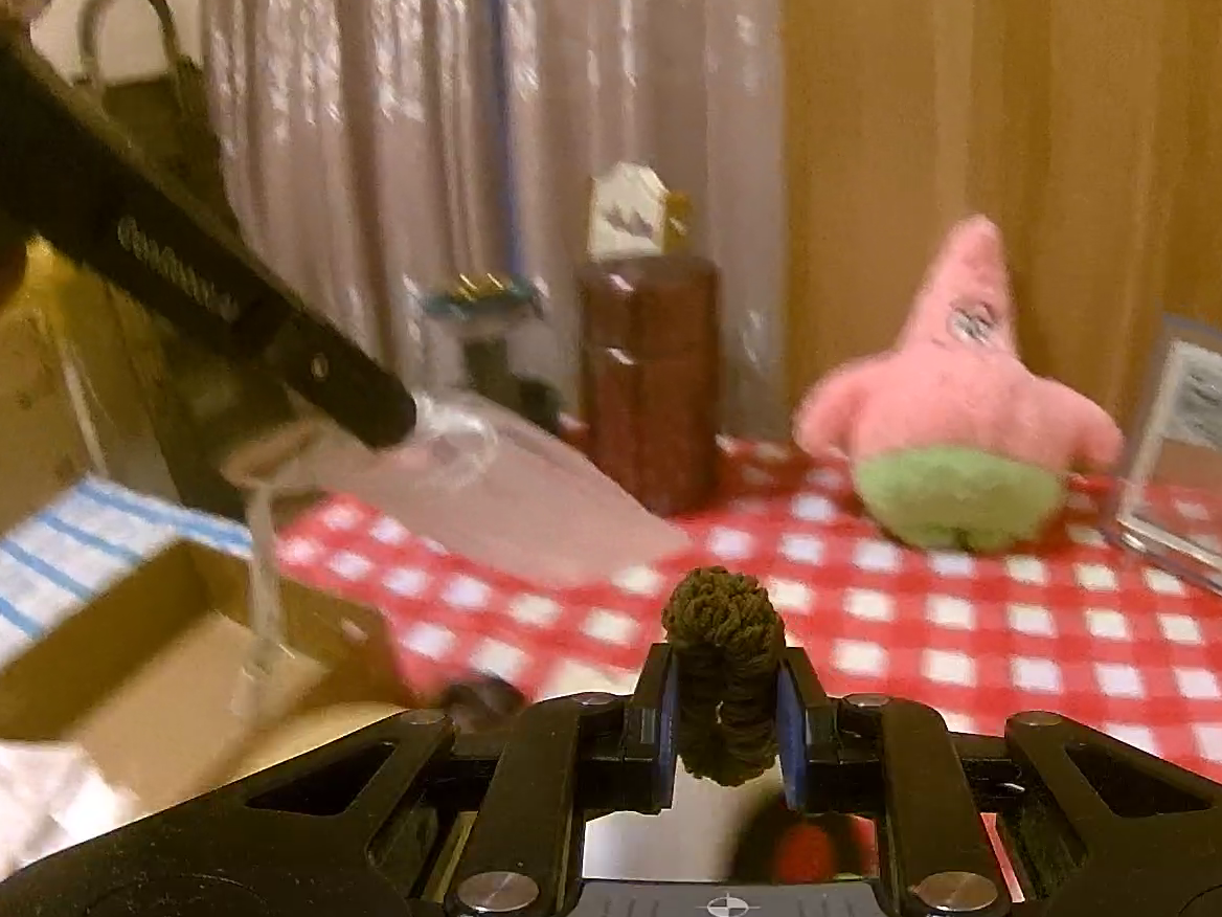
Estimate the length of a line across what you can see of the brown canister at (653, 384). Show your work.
Physical span ≈ 10.8 cm
Edges: (580, 386), (717, 384)
Span in the image = sqrt((717 - 580)^2 + (386 - 384)^2) = 137 px
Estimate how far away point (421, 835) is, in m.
0.071
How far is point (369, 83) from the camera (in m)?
1.590
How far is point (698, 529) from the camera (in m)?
0.603
